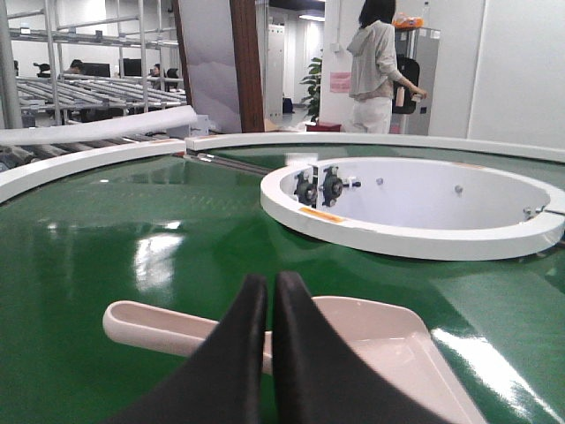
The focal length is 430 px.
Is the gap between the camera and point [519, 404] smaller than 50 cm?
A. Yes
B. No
A.
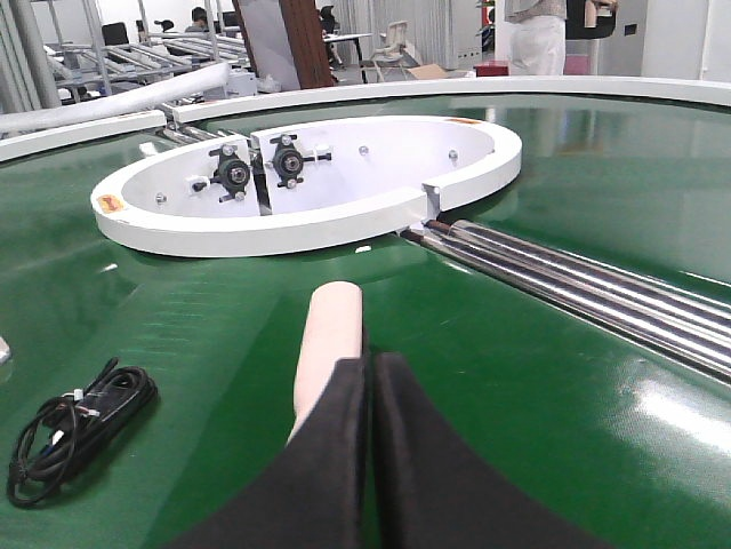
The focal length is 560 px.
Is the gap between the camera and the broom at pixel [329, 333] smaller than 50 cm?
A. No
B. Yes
B.
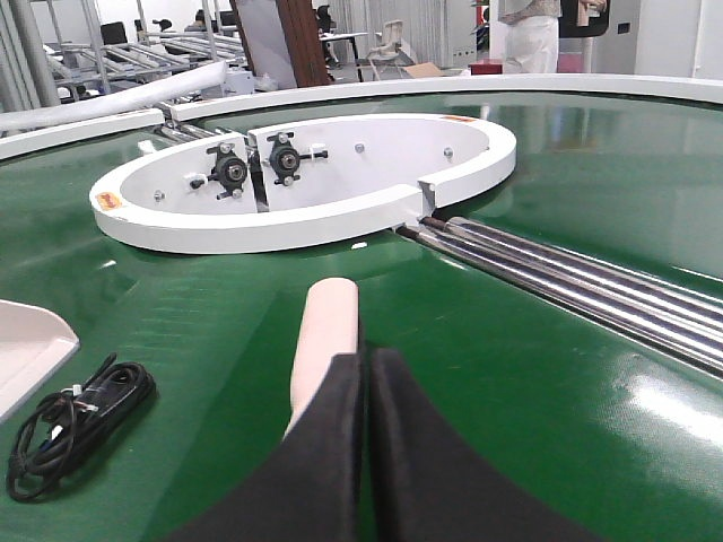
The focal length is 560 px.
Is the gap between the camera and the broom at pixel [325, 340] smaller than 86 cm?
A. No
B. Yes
B.
